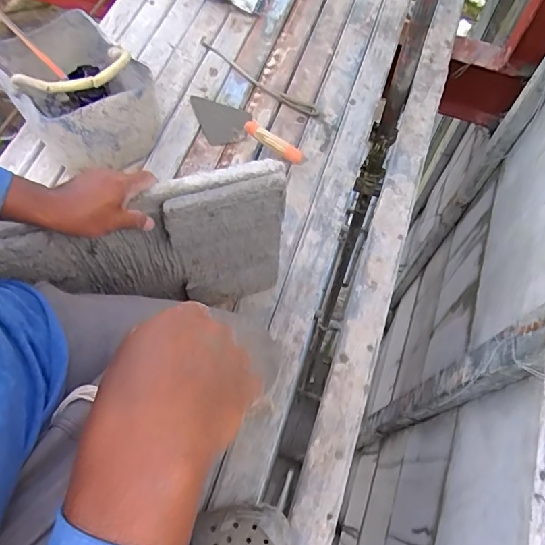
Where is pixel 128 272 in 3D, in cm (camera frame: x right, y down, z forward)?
(-23.8, -0.1, 75.1)

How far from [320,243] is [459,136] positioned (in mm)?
1566

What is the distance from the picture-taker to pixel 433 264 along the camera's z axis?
1844 millimetres

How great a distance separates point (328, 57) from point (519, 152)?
57.0 centimetres

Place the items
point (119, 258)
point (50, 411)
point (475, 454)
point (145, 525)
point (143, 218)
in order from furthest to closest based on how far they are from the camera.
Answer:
point (475, 454) > point (119, 258) > point (143, 218) > point (50, 411) > point (145, 525)

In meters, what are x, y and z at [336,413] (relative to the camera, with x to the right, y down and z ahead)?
(0.118, 0.258, 0.835)

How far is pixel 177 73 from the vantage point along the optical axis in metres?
1.254

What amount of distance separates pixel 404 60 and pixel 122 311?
96.9cm

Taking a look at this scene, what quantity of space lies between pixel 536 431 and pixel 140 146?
930 mm

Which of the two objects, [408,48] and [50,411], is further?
[408,48]

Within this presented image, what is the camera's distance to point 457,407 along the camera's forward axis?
3.440 feet

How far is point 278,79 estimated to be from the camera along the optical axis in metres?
1.222

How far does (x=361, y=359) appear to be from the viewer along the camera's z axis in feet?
2.904

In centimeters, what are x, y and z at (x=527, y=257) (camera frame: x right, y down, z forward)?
(53.0, -3.0, 94.6)

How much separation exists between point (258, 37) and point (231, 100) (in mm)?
266

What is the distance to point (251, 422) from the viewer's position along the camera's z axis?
31.99 inches

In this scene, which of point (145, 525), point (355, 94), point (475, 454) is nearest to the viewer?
point (145, 525)

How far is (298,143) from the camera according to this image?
3.608ft

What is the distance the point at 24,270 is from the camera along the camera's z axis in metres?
0.619

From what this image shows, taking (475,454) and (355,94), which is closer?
(475,454)

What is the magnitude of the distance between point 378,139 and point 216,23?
58.6cm

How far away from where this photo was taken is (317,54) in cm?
126.4
